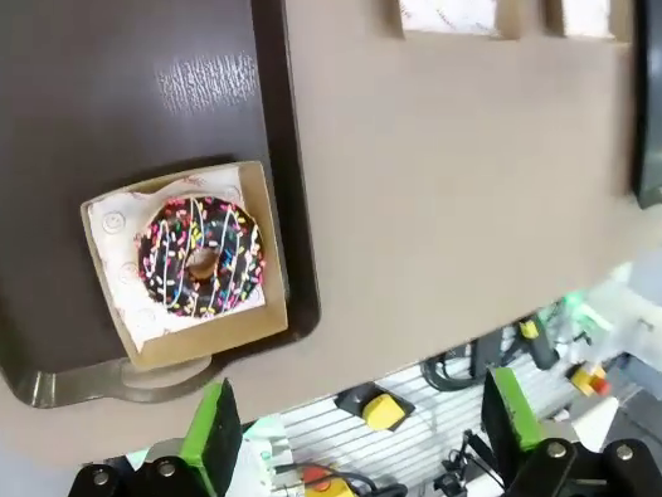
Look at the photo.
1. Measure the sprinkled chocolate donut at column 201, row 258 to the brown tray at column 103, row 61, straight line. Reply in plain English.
Estimated: 159 millimetres.
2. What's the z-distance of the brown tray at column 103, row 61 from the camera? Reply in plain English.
The depth is 273 millimetres.
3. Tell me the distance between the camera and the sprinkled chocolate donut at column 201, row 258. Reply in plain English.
I'd estimate 315 millimetres.
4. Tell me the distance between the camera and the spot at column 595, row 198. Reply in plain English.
Estimated at 528 millimetres.
